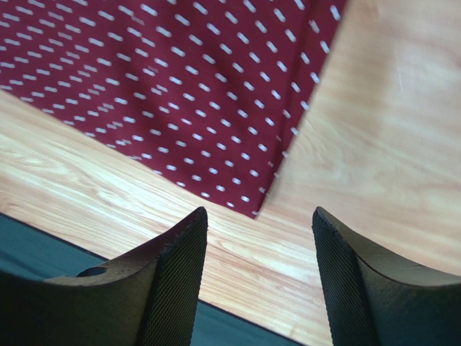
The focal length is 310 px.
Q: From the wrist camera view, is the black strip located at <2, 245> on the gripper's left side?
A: Yes.
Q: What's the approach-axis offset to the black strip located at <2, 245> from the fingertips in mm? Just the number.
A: 65
